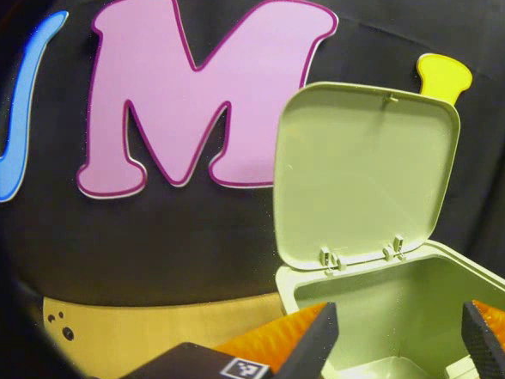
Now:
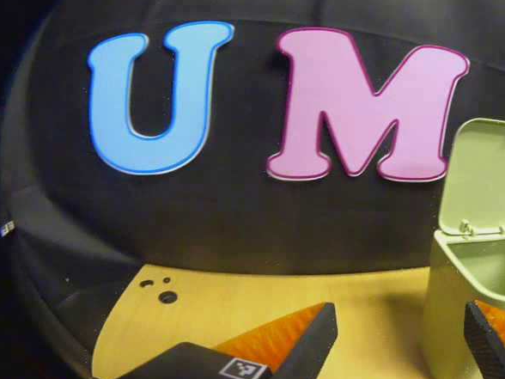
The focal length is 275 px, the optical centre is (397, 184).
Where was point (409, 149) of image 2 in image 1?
[248, 142]
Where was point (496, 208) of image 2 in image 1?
[374, 220]
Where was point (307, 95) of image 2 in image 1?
[111, 81]
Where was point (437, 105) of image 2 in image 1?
[288, 78]
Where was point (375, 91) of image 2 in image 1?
[197, 65]
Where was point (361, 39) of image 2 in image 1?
[189, 0]
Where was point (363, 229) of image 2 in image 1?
[212, 256]
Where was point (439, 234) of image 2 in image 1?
[285, 272]
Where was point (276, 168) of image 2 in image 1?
[86, 183]
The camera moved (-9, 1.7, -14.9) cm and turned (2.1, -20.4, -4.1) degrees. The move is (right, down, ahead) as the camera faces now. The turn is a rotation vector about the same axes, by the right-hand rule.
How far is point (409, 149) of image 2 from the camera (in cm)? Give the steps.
Match in image 1: (248, 142)
Lens distortion: too large to triangulate
Depth by eye ≈ 52.5 cm
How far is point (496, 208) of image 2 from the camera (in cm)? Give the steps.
Match in image 1: (374, 220)
Lens distortion: too large to triangulate
Depth by eye ≈ 42.5 cm
